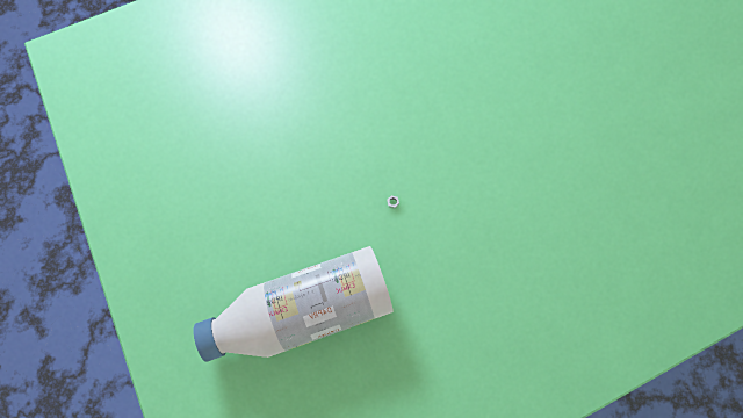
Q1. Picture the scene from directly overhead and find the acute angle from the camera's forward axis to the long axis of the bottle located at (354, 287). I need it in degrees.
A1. 71°

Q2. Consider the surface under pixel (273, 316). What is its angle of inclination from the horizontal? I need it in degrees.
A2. 7°

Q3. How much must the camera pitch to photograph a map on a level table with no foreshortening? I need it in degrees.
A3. 17°

